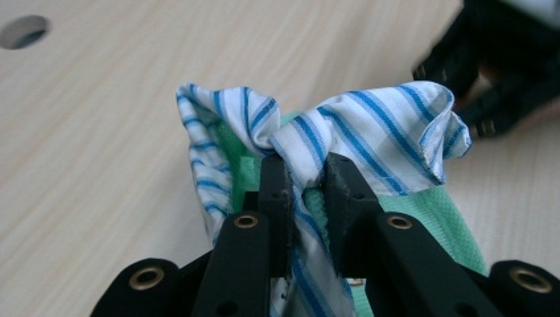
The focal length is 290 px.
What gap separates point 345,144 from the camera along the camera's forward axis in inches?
4.62

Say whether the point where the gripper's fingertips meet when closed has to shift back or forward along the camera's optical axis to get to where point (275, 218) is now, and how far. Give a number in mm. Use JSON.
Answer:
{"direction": "back", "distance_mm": 36}

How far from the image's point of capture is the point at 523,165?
0.689ft

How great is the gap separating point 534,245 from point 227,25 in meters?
0.30

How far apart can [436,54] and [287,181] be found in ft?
0.44

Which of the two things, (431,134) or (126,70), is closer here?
(431,134)

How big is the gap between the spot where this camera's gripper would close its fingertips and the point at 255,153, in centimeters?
2.8

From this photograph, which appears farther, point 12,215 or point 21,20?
point 21,20

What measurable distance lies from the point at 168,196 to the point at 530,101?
219mm

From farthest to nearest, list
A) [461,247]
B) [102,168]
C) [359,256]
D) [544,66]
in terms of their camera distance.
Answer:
[102,168], [461,247], [544,66], [359,256]

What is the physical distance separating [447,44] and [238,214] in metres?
0.16

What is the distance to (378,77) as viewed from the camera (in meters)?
0.25

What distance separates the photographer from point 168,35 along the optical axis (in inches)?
10.93

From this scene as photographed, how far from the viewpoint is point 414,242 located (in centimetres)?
6.2

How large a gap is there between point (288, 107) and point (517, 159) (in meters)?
0.18

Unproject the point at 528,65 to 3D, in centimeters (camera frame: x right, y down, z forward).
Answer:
(12.3, -4.6, 14.0)

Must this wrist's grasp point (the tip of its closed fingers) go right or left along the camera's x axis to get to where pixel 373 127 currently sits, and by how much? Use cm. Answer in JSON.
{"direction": "right", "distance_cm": 2.6}

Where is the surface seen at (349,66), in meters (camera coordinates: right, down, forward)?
(0.062, -0.083, 0.257)

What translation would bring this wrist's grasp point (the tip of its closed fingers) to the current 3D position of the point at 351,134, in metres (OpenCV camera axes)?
(0.019, -0.017, 0.001)

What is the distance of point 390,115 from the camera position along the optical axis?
0.11m

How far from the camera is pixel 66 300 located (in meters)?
0.17

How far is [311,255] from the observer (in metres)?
0.09

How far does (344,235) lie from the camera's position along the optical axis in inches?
3.06

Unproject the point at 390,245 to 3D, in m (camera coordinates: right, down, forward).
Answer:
(0.024, 0.019, 0.062)

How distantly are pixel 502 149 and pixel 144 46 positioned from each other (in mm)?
319

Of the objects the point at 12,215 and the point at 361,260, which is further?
the point at 12,215

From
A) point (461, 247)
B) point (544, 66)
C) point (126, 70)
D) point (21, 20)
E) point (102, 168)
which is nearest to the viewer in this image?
point (544, 66)
